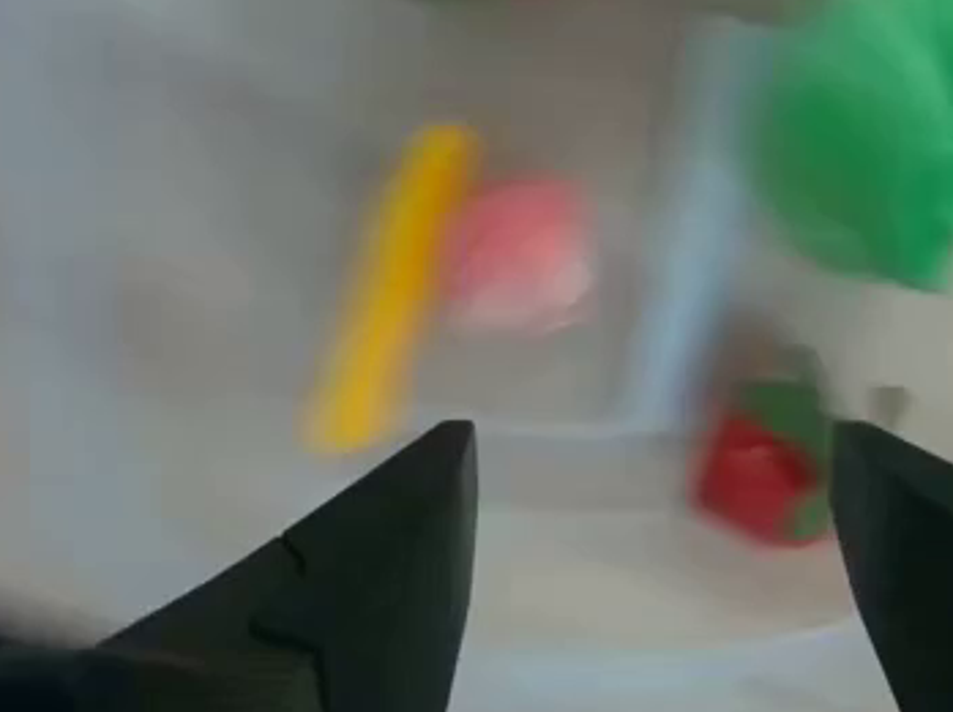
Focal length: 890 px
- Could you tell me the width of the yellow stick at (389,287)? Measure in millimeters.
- Close to 17 mm.
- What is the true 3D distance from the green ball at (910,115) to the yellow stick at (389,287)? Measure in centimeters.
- That's roughly 10.2 cm.
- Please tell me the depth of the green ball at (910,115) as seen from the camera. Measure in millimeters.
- Maybe 146 mm.
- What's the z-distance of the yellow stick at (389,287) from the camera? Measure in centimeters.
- 17.7 cm, roughly.
